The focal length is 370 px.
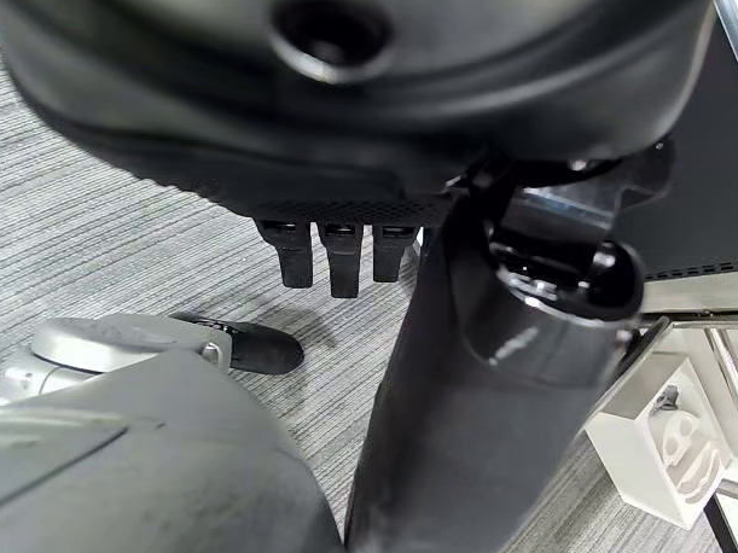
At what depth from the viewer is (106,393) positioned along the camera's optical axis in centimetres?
18.1

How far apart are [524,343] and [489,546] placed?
0.196 feet

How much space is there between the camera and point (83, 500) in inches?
4.59

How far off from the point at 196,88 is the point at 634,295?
0.244ft

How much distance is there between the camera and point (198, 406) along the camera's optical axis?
7.16 inches

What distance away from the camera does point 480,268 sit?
2.48 inches

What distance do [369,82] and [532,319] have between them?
0.143ft

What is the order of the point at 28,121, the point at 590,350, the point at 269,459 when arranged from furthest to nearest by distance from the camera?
the point at 28,121
the point at 269,459
the point at 590,350

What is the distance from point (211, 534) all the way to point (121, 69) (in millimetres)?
129

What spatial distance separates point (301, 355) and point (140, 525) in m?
0.491

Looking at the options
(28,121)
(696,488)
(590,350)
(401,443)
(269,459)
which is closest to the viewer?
(590,350)

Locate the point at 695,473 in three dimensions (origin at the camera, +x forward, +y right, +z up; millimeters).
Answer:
(699, 674, -408)

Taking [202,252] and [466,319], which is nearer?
[466,319]

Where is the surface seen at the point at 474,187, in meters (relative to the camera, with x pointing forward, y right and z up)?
(0.067, 0.019, 0.016)

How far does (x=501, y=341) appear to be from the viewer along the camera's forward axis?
0.202 feet

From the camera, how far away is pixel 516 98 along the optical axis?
5.1 cm

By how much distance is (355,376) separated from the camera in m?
0.659

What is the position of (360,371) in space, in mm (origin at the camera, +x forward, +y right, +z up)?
(663, -14, -174)

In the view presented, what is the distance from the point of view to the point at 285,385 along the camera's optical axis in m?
0.621

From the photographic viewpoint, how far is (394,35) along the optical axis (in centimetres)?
4.6

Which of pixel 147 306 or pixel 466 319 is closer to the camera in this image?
pixel 466 319

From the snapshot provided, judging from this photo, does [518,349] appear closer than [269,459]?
Yes

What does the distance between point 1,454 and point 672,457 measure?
37.96 inches
